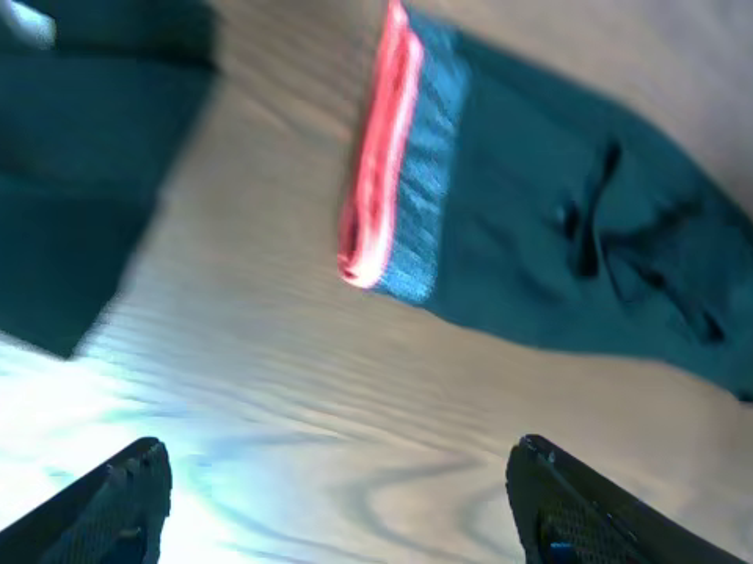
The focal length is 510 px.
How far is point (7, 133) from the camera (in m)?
0.214
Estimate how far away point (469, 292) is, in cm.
34.9
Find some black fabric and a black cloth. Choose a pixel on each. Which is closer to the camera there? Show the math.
Black fabric: at (607, 260), depth: about 39.3 cm
Black cloth: at (11, 140), depth: about 21.5 cm
Depths: 21.5 < 39.3
Closer: black cloth
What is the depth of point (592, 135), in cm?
39.8
